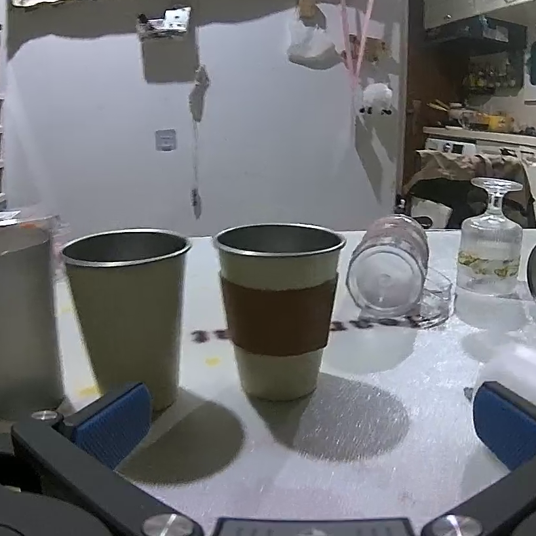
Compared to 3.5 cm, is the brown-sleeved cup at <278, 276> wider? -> Yes
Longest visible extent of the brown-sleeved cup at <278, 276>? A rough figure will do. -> 12 cm
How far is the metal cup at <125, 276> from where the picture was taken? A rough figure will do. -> 25 cm
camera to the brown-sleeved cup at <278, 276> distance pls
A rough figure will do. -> 28 cm
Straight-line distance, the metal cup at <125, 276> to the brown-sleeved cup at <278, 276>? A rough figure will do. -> 9 cm
